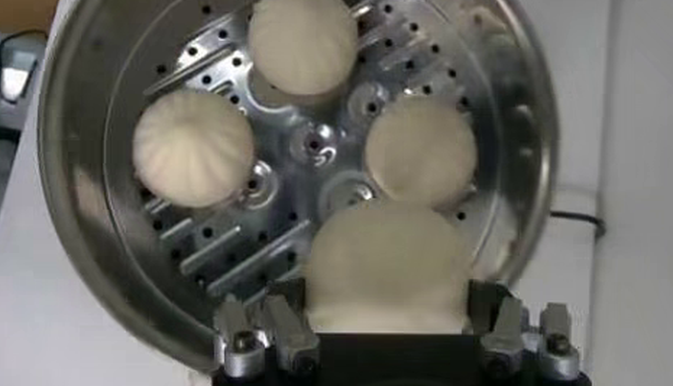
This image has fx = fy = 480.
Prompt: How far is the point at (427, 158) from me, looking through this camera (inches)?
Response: Its depth is about 11.8 inches.

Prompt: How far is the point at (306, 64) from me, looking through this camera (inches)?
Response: Its depth is about 12.2 inches.

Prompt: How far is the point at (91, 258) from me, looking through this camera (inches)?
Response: Its depth is about 10.1 inches.

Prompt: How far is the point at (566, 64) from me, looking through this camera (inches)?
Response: Its depth is about 20.6 inches.

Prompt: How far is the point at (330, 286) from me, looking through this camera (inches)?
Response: Its depth is about 9.1 inches.

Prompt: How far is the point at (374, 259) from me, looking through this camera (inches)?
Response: Its depth is about 9.0 inches.

